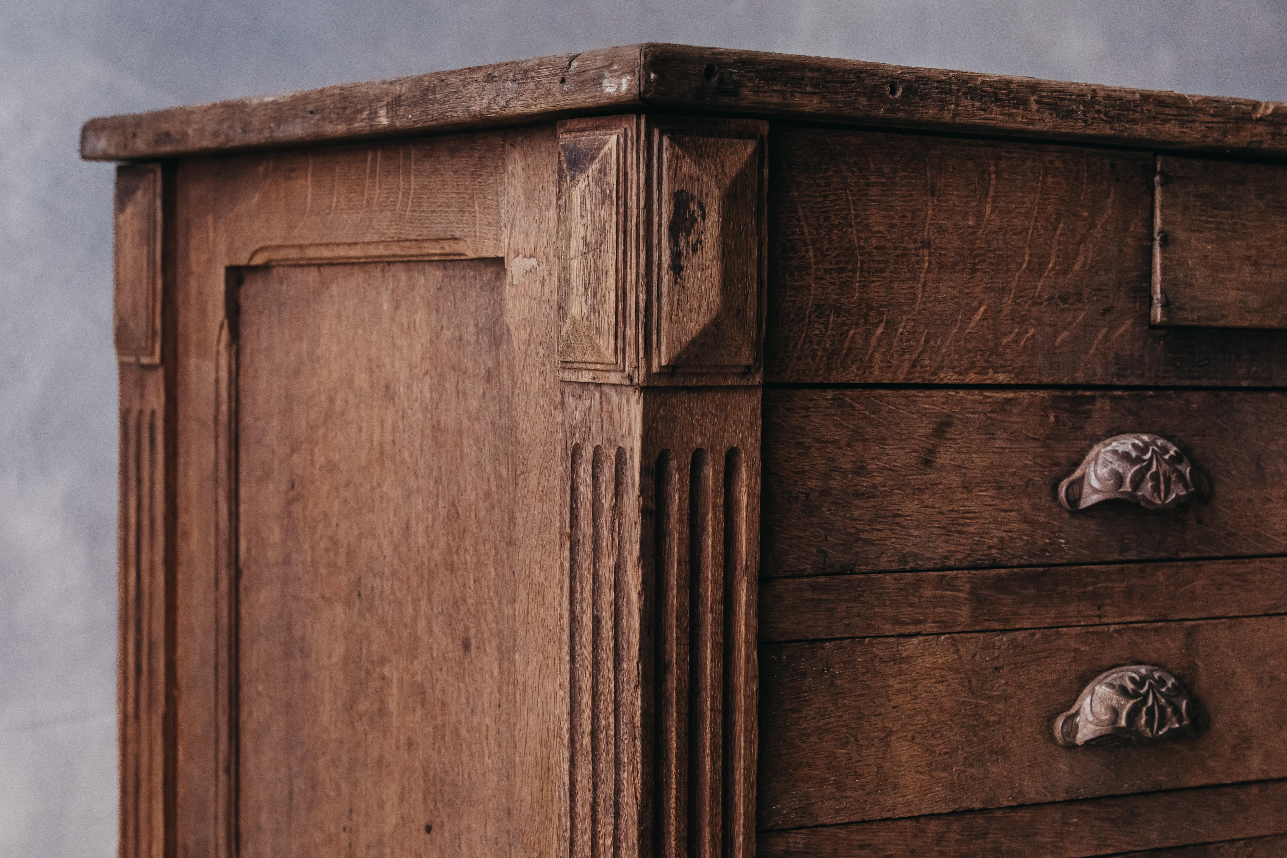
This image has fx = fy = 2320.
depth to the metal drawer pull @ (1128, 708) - 1.46 m
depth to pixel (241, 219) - 1.63 m
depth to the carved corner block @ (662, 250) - 1.30 m
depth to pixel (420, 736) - 1.51 m
